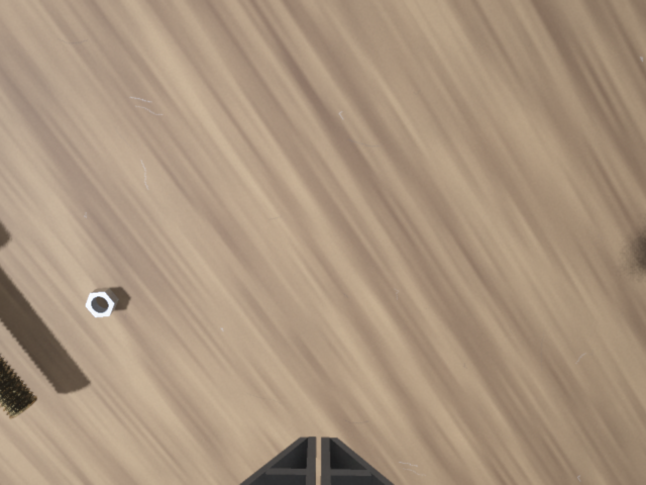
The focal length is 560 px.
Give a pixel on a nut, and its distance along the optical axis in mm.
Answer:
[96, 307], 214 mm

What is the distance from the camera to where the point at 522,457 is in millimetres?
232

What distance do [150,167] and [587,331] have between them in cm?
17.6

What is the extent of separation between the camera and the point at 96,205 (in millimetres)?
206

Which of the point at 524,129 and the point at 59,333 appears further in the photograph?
the point at 59,333

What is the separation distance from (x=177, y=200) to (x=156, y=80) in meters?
0.043

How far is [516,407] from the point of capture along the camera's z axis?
0.226 meters

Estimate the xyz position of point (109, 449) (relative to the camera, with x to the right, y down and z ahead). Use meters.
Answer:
(-0.090, 0.087, 0.233)

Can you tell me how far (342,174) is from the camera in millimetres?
202

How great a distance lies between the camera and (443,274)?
0.212 meters

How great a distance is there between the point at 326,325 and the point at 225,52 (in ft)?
0.351

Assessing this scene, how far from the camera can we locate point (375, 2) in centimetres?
18.7

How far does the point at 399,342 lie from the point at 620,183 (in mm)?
99

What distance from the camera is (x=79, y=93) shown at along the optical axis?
19.6 centimetres

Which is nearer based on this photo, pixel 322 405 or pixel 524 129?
pixel 524 129

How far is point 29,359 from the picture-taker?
0.732 feet

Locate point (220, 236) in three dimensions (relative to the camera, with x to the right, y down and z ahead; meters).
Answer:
(-0.038, -0.002, 0.209)
